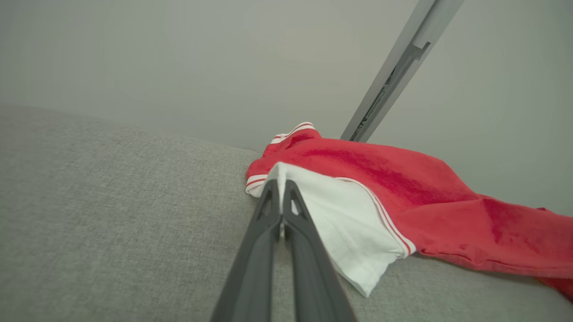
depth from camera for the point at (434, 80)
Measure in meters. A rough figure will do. 0.47m
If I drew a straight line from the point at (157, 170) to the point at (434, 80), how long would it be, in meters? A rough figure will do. 0.56m
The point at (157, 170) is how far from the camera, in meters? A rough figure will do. 0.18m
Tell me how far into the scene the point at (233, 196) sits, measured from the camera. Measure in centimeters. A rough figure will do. 19cm
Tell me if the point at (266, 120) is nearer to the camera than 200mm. No
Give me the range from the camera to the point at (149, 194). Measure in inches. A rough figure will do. 6in
